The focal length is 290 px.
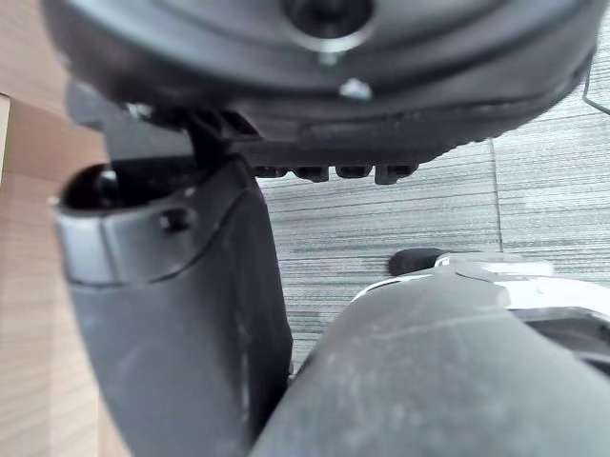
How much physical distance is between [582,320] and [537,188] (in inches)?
22.63

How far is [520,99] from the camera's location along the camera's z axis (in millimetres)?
50

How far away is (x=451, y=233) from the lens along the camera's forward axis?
1.901 feet

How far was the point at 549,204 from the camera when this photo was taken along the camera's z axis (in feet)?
1.727

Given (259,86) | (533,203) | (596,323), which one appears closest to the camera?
(259,86)

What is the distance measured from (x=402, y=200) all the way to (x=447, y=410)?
605mm

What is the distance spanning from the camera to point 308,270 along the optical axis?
68.4cm

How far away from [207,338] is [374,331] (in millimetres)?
37

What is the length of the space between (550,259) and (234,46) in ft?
2.162

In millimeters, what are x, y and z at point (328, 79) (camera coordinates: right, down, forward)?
(3, -23, 43)

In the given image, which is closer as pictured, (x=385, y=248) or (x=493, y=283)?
(x=493, y=283)

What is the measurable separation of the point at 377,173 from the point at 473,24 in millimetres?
63

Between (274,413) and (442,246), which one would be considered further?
(442,246)

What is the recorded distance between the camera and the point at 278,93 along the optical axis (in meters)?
0.044

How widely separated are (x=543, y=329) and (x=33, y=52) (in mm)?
515

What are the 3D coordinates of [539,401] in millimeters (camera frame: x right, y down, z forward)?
(36, 27, 45)

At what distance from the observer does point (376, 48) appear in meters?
0.041

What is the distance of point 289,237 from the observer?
2.314 feet

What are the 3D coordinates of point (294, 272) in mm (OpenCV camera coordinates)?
(-41, 97, 697)

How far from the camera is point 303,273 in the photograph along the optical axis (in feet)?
2.256

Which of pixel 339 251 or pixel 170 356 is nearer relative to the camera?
pixel 170 356

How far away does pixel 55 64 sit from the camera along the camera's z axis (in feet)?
1.160

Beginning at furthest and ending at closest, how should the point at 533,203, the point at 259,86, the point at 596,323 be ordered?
the point at 533,203, the point at 596,323, the point at 259,86
